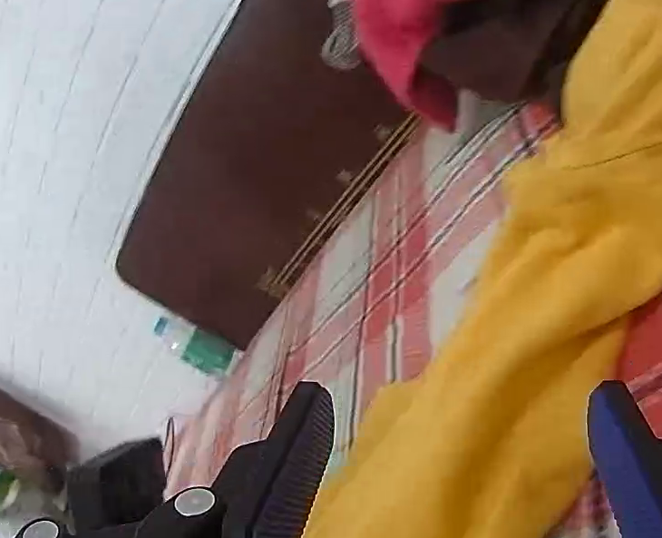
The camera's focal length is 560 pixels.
What's the straight distance from the surface at (x=598, y=92) over to the surface at (x=598, y=33)?
=> Best guess: 3.0 centimeters.
how far is it the surface at (x=387, y=120) to the surface at (x=226, y=489)
=> Around 54.6 centimeters.
Pick the farther one: the surface at (x=287, y=132) or the surface at (x=598, y=92).
=> My answer is the surface at (x=287, y=132).
What's the distance to the surface at (x=11, y=301) from the camera position?
=> It's roughly 96.0 centimeters from the lens.
Judging by depth only, is the surface at (x=598, y=33) nearer to the viewer than the surface at (x=277, y=96)?
=> yes
From this vantage point, how far off is the surface at (x=387, y=120)?
=> It's about 59.0 centimeters away.
Can you tell how far the surface at (x=226, y=489) is from the camera?
=> I'd estimate 8.5 centimeters.
Measure the straight-line distance from the surface at (x=287, y=132) to the surface at (x=277, y=96).
=> Best guess: 4.6 centimeters.
